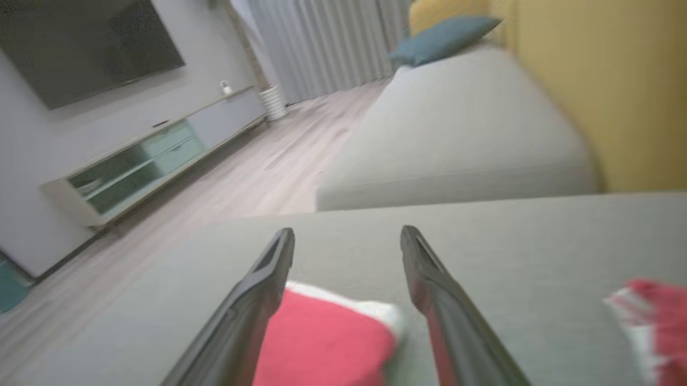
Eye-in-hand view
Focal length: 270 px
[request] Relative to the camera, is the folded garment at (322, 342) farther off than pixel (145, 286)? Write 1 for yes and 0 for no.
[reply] 0
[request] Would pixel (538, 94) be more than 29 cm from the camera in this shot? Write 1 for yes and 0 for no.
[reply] 1
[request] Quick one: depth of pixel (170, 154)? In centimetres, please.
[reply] 210.6 cm
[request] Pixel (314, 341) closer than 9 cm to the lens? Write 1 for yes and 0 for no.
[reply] 0
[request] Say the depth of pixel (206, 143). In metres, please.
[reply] 2.381 m
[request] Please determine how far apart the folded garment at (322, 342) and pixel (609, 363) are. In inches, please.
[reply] 7.6 in
